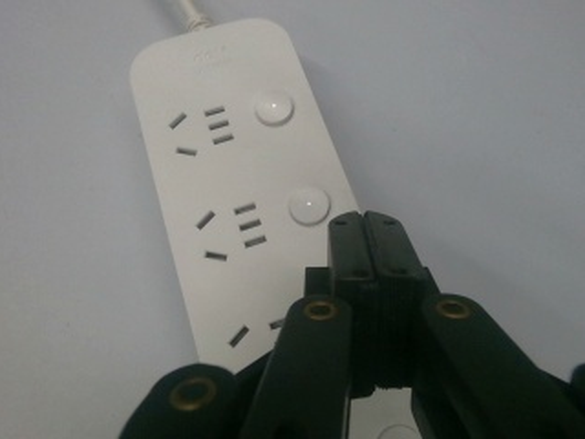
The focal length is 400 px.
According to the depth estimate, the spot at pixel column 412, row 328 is 7 cm from the camera.
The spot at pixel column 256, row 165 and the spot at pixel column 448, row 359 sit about 10 cm from each other.
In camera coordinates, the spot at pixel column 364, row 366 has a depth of 8 cm.
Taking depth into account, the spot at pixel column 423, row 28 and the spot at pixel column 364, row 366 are 18 cm apart.
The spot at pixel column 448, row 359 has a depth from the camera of 6 cm.
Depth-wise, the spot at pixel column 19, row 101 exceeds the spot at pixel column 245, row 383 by 13 cm.
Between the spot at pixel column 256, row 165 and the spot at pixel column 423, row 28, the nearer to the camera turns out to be the spot at pixel column 256, row 165.
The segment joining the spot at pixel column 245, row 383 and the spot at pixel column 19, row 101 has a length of 19 cm.
